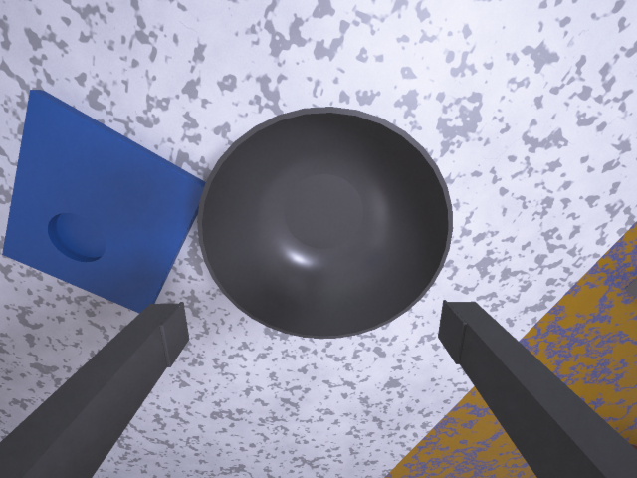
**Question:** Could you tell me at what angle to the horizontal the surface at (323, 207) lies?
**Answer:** 0°

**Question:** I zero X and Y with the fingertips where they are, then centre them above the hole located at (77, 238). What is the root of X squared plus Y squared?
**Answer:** 21 cm

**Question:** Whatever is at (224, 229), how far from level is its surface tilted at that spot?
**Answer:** 66°

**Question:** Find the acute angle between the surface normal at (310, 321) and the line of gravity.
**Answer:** 73°

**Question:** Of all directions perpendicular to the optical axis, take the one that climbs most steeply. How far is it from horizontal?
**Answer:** 26°

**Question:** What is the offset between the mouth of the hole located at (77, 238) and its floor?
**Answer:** 1 cm

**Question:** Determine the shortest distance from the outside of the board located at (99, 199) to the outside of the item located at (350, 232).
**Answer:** 3 cm

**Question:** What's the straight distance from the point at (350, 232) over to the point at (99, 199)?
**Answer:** 21 cm

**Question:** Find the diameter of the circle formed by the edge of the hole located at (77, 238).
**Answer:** 5 cm

